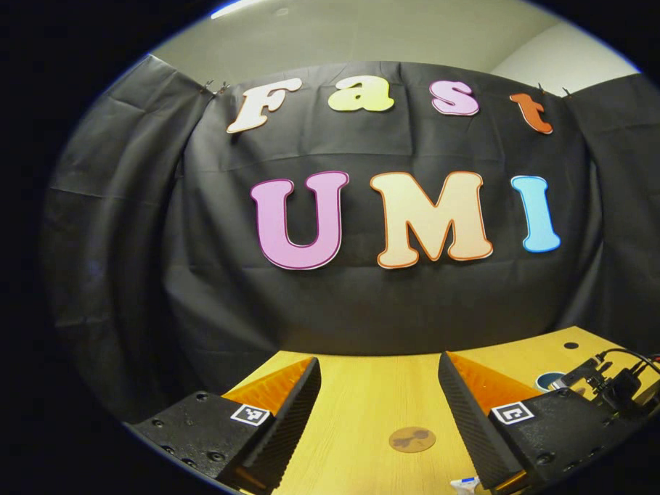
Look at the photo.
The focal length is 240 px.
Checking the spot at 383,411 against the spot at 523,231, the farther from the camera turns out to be the spot at 523,231.
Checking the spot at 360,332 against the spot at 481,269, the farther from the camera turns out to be the spot at 360,332.
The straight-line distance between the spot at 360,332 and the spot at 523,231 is 62.0 cm.
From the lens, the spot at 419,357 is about 59.3 cm away.
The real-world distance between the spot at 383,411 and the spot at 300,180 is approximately 73.1 cm.
